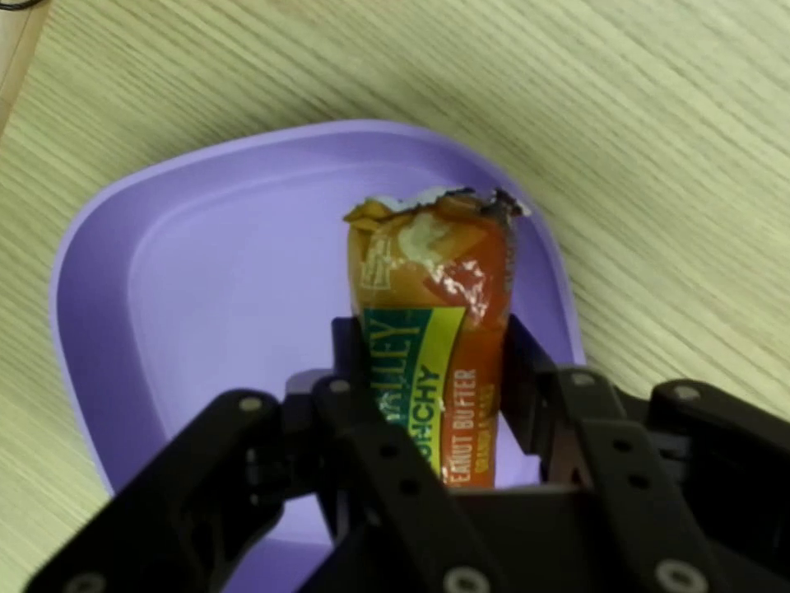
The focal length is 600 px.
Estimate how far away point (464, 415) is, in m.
0.152
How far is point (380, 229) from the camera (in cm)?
14.4
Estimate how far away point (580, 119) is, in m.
0.183
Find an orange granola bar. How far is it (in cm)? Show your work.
Location: (429, 254)
Opposite edges: (360, 324), (503, 340)
Span in the image = √((503 - 360)² + (340 - 324)²) = 144 px
Real span ≈ 3.5 cm
Depth = focal length × real span / span in the image = 600 × 3.5 / 144 = 14.6 cm
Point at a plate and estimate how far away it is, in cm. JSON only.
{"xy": [229, 272], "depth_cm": 23.1}
